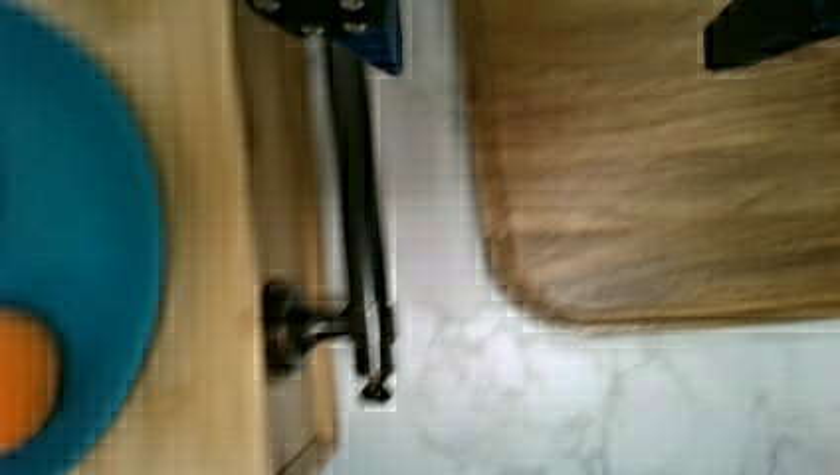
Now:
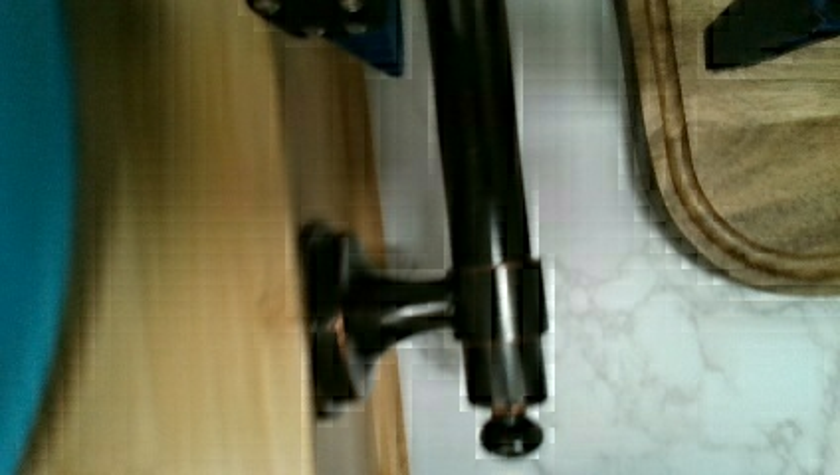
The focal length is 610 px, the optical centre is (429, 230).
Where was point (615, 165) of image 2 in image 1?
[475, 250]
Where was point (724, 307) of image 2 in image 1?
[539, 341]
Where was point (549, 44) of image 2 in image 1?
[438, 175]
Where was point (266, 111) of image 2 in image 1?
[254, 230]
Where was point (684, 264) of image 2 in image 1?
[513, 313]
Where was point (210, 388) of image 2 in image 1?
[221, 352]
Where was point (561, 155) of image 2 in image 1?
[443, 242]
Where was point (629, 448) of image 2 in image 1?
[478, 429]
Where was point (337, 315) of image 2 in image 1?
[284, 327]
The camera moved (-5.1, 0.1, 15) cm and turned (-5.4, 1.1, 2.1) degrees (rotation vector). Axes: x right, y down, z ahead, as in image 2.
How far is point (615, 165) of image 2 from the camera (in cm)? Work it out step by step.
Match in image 1: (475, 250)
Lens distortion: small
Corrected for the turn = (475, 250) rotated by (5.4, -1.1, -2.1) degrees = (463, 191)
Parallax in x = 463 - 615 = -152 px
Pixels from centre = 463 - 429 = 34 px
Depth = (focal length * move right - pixels from centre * move ahead) / parallax = (610 * (-5.1) - 34 * 15) / (-152) = (-3111 - 510) / (-152) = -3621 / (-152) = 23.8 cm
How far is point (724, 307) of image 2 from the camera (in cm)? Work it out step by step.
Match in image 1: (539, 341)
Lens distortion: small
Corrected for the turn = (539, 341) rotated by (5.4, -1.1, -2.1) degrees = (529, 278)
Parallax in x = 529 - 724 = -195 px
Pixels from centre = 529 - 429 = 100 px
Depth = (focal length * move right - pixels from centre * move ahead) / parallax = (610 * (-5.1) - 100 * 15) / (-195) = (-3111 - 1500) / (-195) = -4611 / (-195) = 23.6 cm
